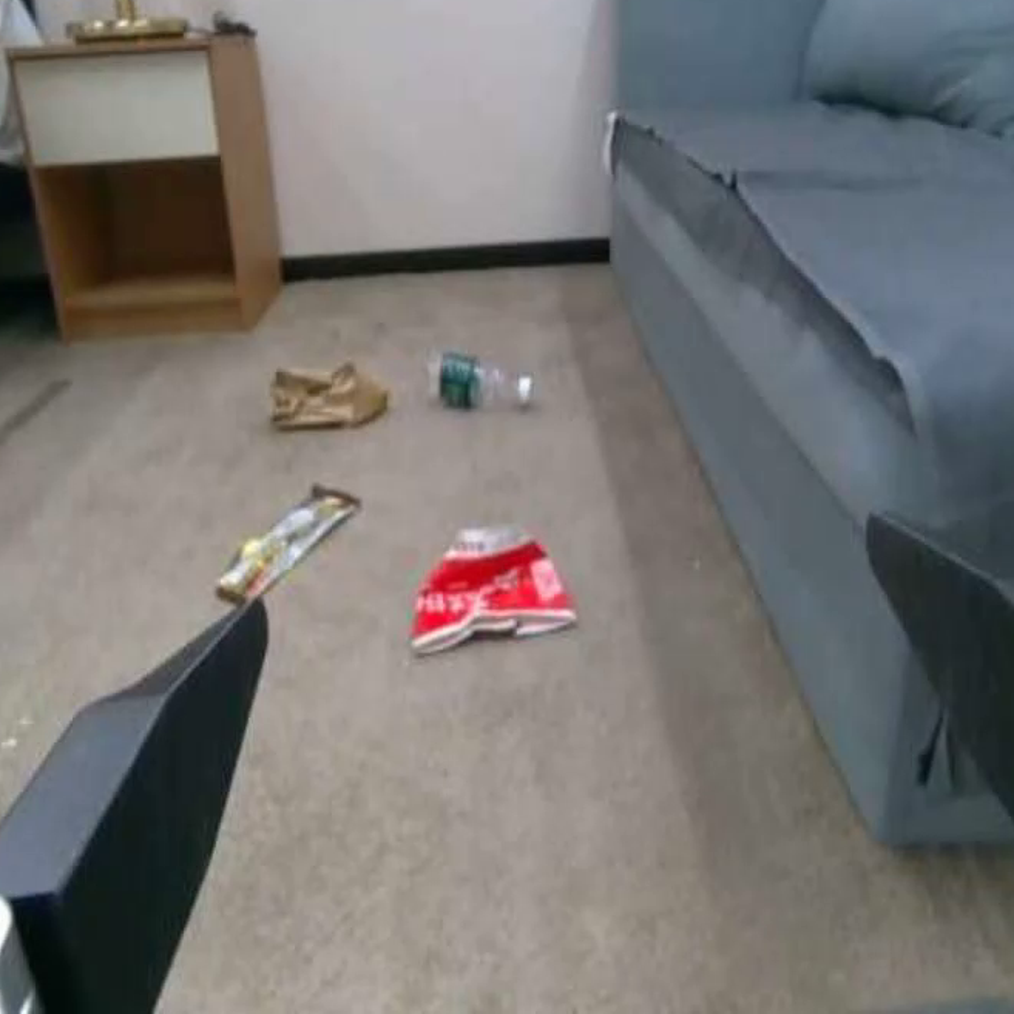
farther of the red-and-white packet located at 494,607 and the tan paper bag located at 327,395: tan paper bag
